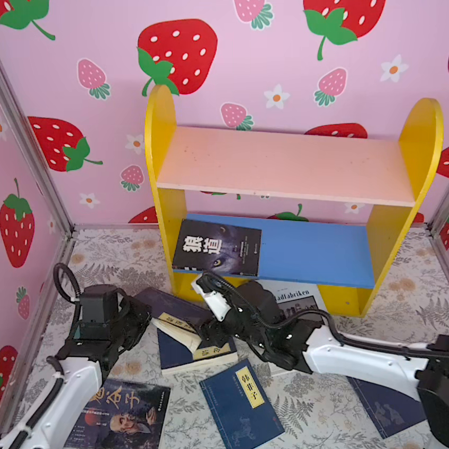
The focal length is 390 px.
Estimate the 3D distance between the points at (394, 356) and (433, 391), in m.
0.07
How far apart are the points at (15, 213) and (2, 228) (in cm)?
7.2
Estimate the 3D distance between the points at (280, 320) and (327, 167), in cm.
33.6
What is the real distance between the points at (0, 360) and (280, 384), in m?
0.67
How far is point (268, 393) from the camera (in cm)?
89.5
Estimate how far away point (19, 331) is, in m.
1.02
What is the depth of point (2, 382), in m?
0.94
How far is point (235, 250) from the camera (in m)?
0.97
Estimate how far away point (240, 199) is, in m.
1.21
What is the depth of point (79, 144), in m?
1.06
